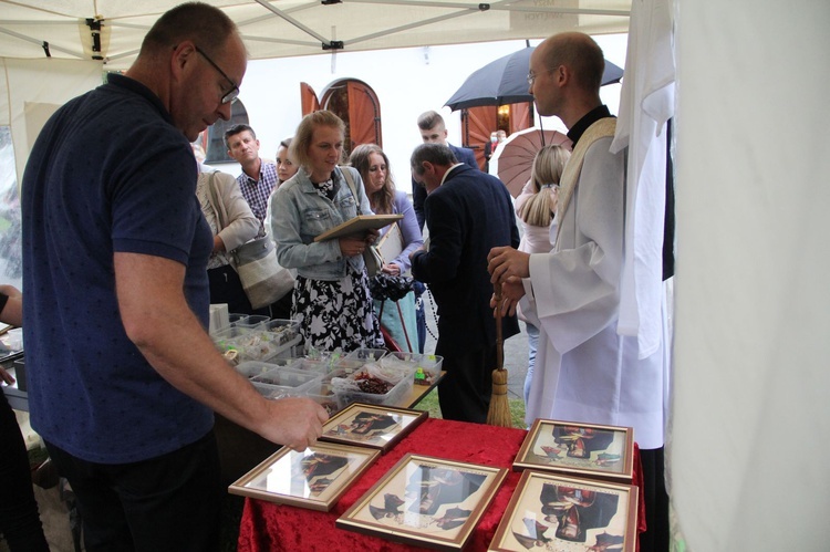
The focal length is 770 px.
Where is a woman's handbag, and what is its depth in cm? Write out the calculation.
Position in the image: (255, 262)
Edge pixels: (208, 181), (278, 299)
Apparent size = √((278 − 208)² + (299 − 181)²) = 137 px
Physical size ≈ 68.2 cm
Depth = focal length × physical size ÷ apparent size = 770 × 68.2 ÷ 137 = 383.3 cm
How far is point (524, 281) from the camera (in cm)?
243.7
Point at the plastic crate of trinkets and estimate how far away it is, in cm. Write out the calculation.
Position in the image: (259, 340)
Edge pixels: (216, 344), (300, 335)
Apparent size = √((300 − 216)² + (344 − 335)²) = 84 px
Physical size ≈ 33.3 cm
Depth = focal length × physical size ÷ apparent size = 770 × 33.3 ÷ 84 = 305.2 cm
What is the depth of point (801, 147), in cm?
114.4
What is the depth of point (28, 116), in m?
4.320
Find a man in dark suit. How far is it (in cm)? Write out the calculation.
Position in the image: (462, 272)
Edge pixels: (446, 146), (473, 420)
Apparent size = √((473 − 446)² + (420 − 146)²) = 275 px
Physical size ≈ 120.5 cm
Depth = focal length × physical size ÷ apparent size = 770 × 120.5 ÷ 275 = 337.4 cm
